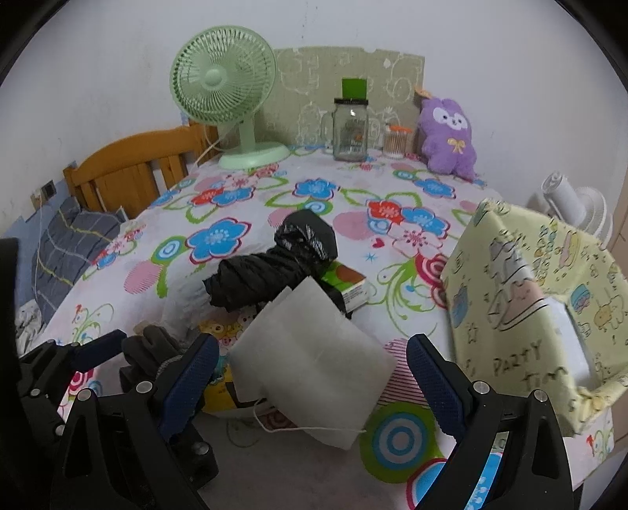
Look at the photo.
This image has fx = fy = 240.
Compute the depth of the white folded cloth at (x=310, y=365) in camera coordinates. approximately 118 millimeters
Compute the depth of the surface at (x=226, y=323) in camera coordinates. approximately 159 millimeters
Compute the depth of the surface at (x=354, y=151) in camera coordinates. approximately 455 millimeters
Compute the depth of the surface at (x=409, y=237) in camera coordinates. approximately 269 millimeters
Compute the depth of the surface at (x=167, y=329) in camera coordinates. approximately 163 millimeters
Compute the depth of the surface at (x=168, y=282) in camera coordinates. approximately 227 millimeters
